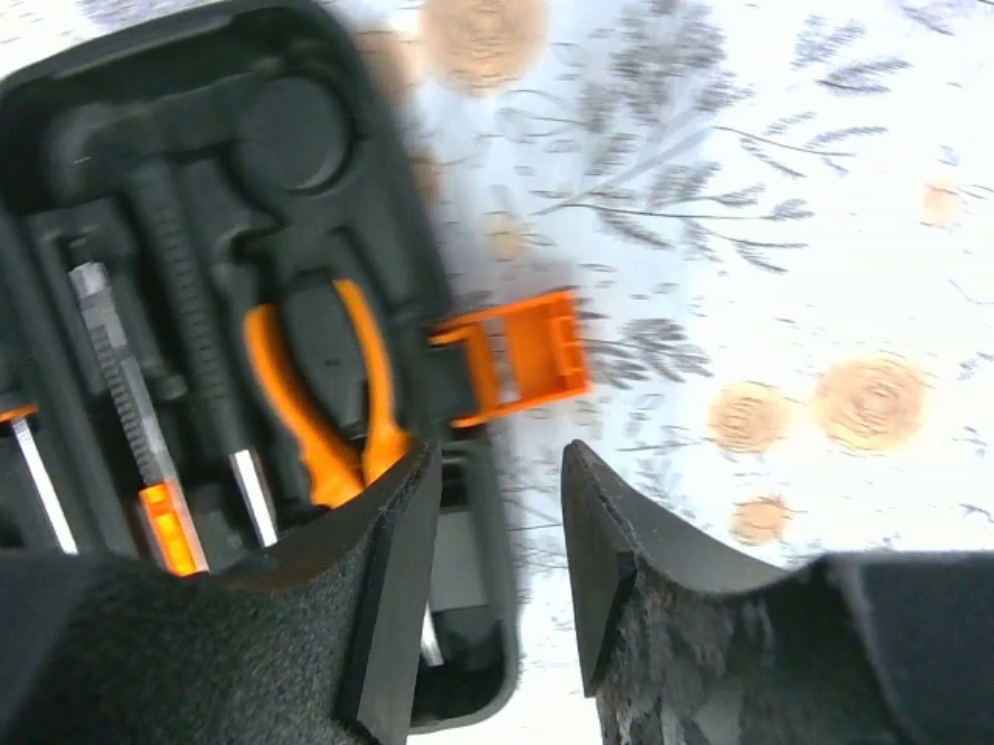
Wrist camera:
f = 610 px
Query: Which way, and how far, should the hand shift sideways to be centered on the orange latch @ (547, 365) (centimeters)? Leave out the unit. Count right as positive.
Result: +1.6
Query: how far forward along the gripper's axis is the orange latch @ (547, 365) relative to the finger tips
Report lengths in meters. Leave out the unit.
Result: 0.059
